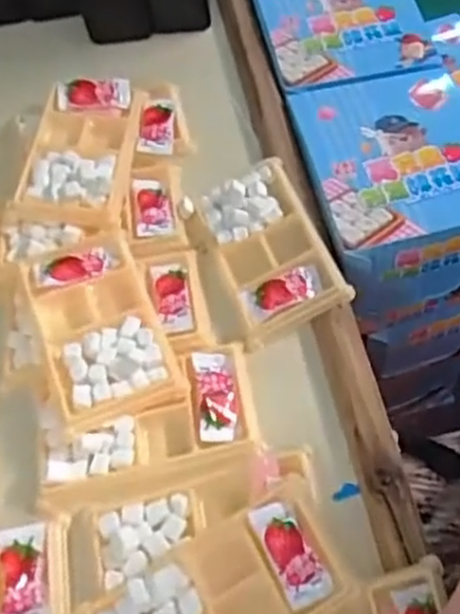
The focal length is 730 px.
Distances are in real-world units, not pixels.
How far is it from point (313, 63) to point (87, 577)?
42.1cm

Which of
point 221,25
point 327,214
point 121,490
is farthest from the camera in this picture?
point 221,25

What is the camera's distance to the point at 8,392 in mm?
510

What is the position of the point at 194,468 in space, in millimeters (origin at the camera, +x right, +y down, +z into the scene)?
(-19, 96, 471)

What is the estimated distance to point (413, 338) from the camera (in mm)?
664

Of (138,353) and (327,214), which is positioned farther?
(327,214)

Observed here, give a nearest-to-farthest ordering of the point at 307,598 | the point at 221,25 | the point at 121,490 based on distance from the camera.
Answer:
the point at 307,598
the point at 121,490
the point at 221,25

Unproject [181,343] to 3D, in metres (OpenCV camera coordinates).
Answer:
(-0.030, 0.022, 0.508)

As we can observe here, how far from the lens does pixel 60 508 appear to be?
475 millimetres

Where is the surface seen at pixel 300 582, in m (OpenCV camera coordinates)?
(0.040, 0.146, 0.412)

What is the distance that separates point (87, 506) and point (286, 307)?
0.559 feet

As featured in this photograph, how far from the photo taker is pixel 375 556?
43.6 centimetres

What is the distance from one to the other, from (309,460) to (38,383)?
18.1 centimetres

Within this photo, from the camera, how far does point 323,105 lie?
0.583 metres

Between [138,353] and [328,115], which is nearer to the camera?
[138,353]

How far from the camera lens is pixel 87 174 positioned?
1.824 feet

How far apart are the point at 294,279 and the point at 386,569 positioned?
192 mm

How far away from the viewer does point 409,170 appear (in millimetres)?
539

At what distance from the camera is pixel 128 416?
484mm

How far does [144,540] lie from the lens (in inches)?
17.79

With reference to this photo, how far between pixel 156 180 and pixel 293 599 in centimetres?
31.5

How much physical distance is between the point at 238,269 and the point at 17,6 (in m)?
0.329

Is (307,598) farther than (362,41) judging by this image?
No
